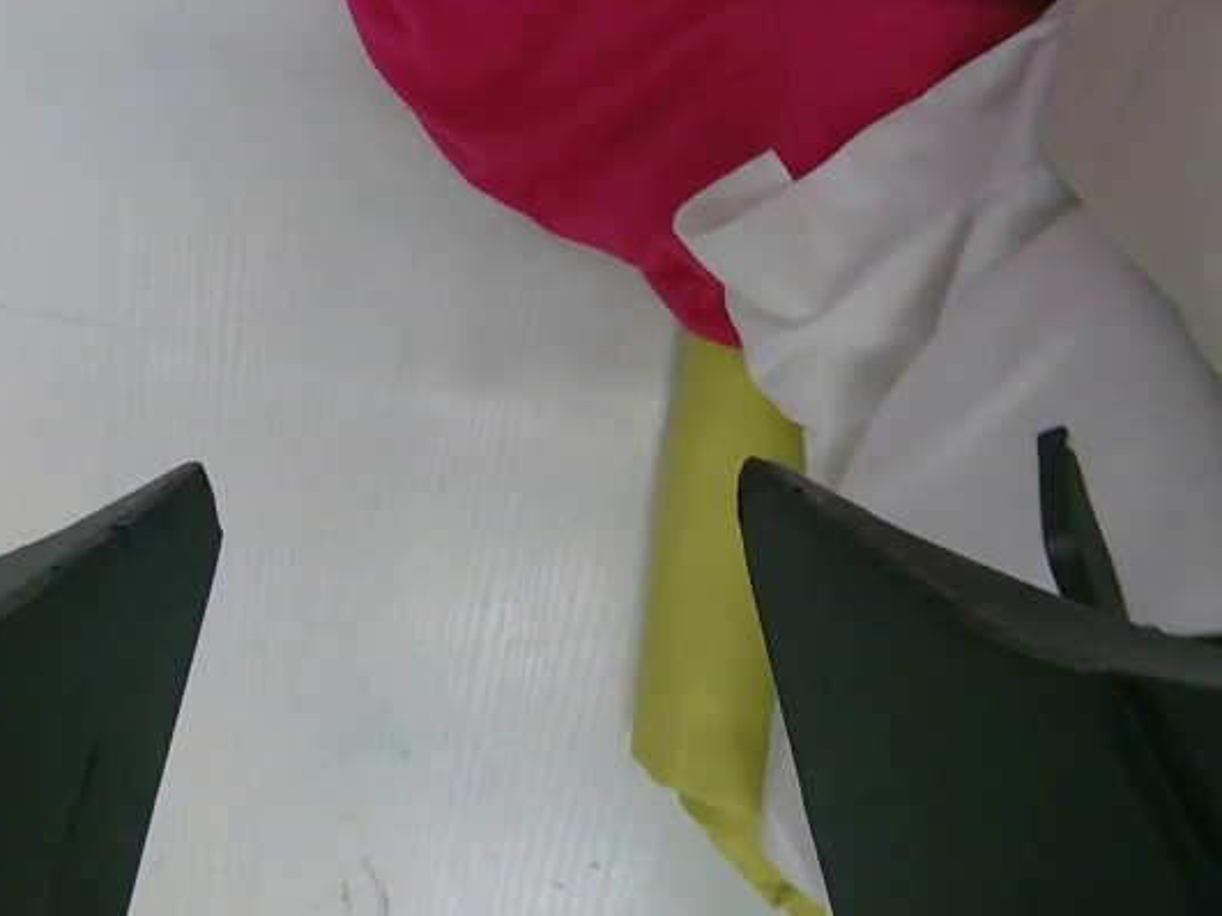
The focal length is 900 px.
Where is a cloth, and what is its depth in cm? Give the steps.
Location: (719, 571)
Opposite edges: (703, 338), (731, 862)
Apparent span = sqrt((731 - 703)^2 + (862 - 338)^2) = 525 px
Real span ≈ 17.9 cm
Distance from the camera = focal length * real span / apparent span = 900 * 17.9 / 525 = 30.7 cm
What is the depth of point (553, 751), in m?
0.332
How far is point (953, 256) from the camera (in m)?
0.220
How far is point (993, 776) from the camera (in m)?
0.076
